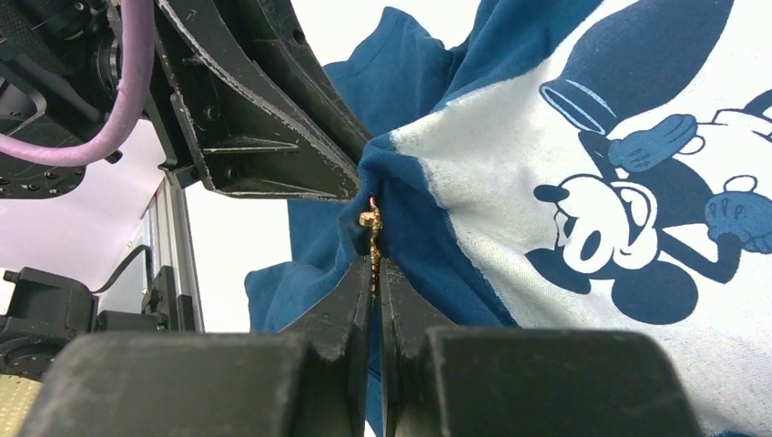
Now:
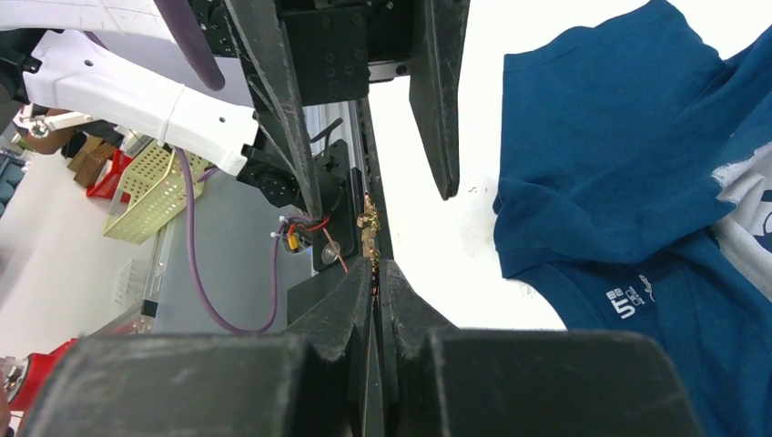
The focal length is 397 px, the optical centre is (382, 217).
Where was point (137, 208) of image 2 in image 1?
out of view
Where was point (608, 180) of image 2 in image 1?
hidden
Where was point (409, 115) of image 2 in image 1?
[219, 215]
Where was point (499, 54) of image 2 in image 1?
hidden
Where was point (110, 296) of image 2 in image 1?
out of view
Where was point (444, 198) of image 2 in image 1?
moved
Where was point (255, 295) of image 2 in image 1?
out of view
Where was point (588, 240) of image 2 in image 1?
hidden
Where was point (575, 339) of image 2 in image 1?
on the gripper
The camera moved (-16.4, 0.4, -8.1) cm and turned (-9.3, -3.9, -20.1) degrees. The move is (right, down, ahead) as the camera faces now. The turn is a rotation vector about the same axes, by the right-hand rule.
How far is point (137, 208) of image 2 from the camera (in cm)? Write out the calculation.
Same point in image 1: out of view, so can't triangulate
Estimated depth ≈ 83.7 cm
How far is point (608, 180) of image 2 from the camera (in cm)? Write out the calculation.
Same point in image 1: hidden, so can't triangulate
Estimated depth ≈ 32.3 cm
